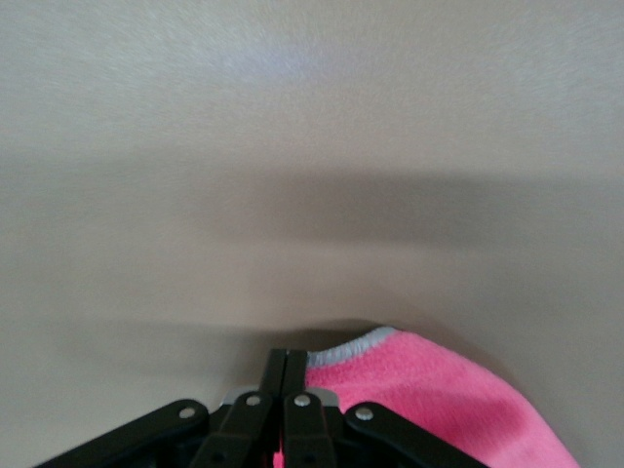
is the spot at (576, 288) closer than 10 centimetres to the camera
(yes/no) no
What is the direct line distance between the spot at (206, 82) and the spot at (362, 215) (centimetres)? That's roughly 8.1 centimetres.
how far away is the pink cloth seen at (448, 404) from the spot at (400, 35)
[centimetres] Looks like 15.3 centimetres.
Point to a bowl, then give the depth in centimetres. I can't tell, because I don't see any bowl.
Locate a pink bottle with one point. I can't spot any pink bottle.
